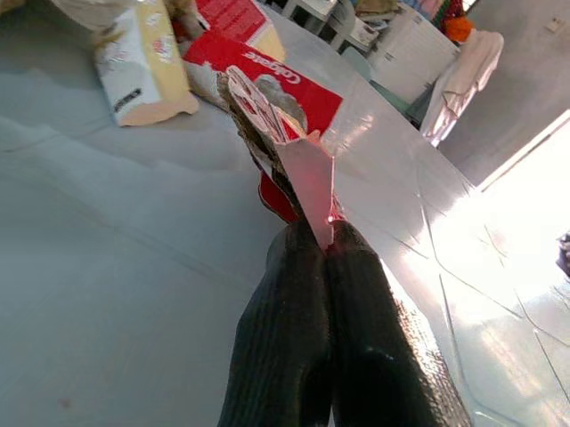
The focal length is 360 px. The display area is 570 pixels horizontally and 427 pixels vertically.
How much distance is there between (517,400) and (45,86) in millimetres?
343

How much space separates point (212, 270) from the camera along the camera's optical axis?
0.15 meters

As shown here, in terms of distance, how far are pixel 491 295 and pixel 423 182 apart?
0.17 metres

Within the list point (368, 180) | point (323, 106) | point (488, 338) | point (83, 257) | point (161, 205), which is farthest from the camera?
point (368, 180)

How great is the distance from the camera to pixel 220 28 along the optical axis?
255mm

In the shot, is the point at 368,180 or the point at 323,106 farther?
the point at 368,180

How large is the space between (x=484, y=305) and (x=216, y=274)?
28.4 centimetres

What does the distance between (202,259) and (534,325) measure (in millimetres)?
371

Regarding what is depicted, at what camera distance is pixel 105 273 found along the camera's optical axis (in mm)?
119

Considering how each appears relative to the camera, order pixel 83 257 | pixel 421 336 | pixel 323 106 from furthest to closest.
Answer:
1. pixel 323 106
2. pixel 83 257
3. pixel 421 336

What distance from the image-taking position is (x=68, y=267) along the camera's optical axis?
0.11m

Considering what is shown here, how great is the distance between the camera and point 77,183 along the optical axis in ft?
0.46

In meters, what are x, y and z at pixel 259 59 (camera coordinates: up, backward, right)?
(0.090, -0.219, -0.015)

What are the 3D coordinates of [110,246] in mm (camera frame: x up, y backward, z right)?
(-14, -128, -62)

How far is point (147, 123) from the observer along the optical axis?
0.636 ft

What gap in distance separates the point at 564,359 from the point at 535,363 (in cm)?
6.9

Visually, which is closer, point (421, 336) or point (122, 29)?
point (421, 336)

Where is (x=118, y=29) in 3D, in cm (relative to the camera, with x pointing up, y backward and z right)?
(9.4, -19.1, -8.8)

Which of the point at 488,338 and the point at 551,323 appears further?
the point at 551,323

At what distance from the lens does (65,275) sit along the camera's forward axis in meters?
0.11

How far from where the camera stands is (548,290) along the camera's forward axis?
472 mm

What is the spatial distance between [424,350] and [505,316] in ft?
1.12

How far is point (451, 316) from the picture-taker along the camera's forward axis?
27.8 cm
